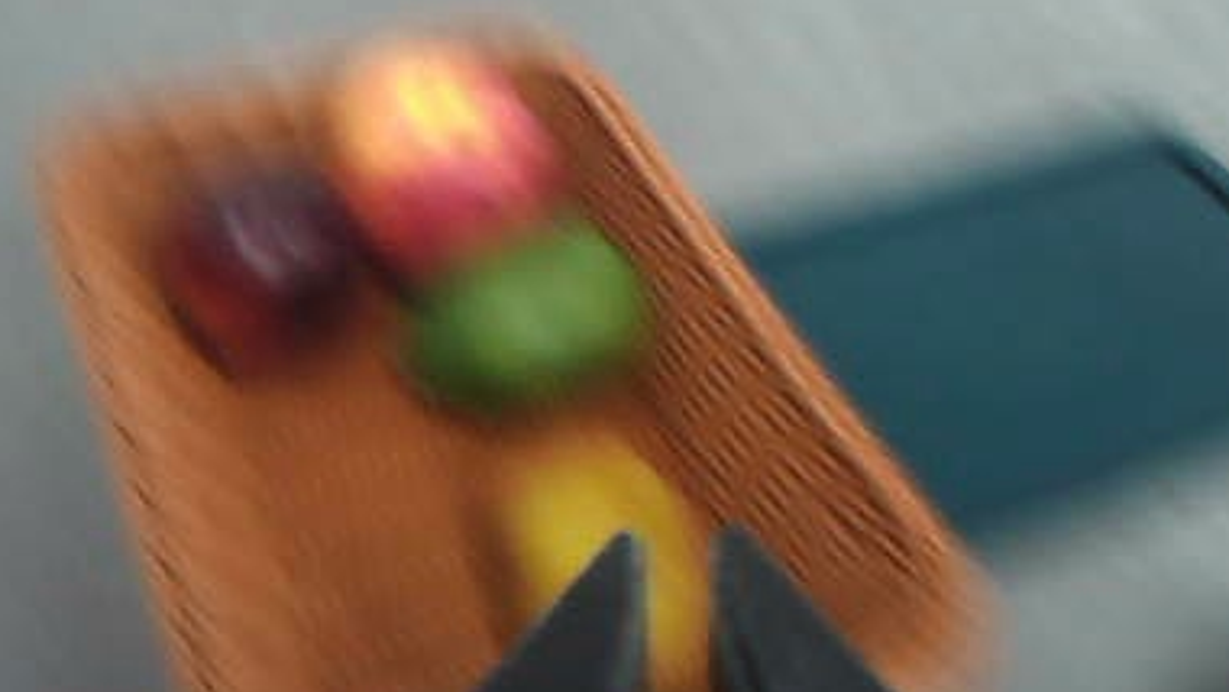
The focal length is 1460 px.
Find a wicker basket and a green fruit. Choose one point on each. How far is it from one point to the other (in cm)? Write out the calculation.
Wicker basket: pixel (328, 583), depth ≈ 43.3 cm
Green fruit: pixel (544, 315), depth ≈ 45.7 cm
Gap across the image ≈ 9.9 cm
Depth gap = 45.7 − 43.3 = 2.4 cm
Total distance = √(gap across the image² + depth gap²) = √(9.9² + 2.4²) = 10.2 cm
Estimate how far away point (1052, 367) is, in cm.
54.1
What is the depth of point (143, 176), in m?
0.498
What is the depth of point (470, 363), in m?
0.453
